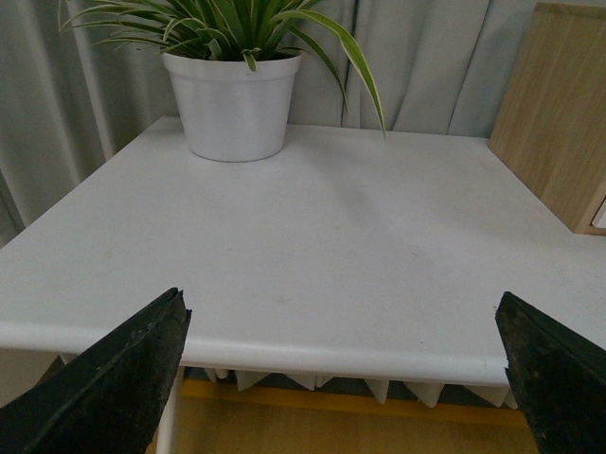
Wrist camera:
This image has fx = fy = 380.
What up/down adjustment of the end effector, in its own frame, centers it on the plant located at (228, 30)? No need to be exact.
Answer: Up by 2 inches
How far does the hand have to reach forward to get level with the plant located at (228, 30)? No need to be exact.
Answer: 15 inches
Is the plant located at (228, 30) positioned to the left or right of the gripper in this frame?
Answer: Left
